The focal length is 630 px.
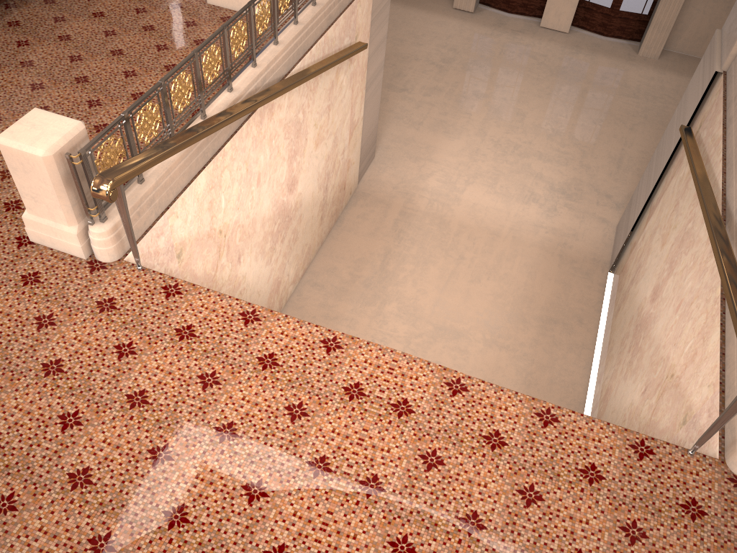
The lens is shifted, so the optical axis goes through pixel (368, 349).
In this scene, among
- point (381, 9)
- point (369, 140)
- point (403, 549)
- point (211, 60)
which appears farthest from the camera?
point (369, 140)

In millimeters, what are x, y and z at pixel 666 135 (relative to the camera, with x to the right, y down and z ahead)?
(3831, -2758, 8163)

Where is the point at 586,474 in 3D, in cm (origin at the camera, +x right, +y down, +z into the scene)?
(123, 71, 359)

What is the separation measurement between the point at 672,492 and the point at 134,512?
115 inches

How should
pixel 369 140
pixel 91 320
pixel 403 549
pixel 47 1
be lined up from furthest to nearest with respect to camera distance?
1. pixel 369 140
2. pixel 47 1
3. pixel 91 320
4. pixel 403 549

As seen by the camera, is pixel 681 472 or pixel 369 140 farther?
pixel 369 140

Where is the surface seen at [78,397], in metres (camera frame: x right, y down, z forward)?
(-1.66, 0.28, 3.63)

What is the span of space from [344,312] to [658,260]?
12.1 ft

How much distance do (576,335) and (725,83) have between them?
3.22 m

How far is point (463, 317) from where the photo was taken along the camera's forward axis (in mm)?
8251

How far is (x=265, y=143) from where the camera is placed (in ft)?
19.5

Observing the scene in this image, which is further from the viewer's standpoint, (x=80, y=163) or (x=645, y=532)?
(x=80, y=163)

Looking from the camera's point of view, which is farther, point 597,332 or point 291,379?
point 597,332

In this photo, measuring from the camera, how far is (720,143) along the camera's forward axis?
588cm

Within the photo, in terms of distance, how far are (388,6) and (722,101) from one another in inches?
170

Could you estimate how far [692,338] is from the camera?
4851mm

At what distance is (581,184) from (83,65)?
7487mm

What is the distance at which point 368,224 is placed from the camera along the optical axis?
922 centimetres

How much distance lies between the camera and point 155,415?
3.60 meters

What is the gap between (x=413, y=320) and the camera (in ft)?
26.7

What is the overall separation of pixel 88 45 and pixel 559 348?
243 inches

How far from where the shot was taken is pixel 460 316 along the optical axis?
8261 mm

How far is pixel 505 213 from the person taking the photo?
9.61m
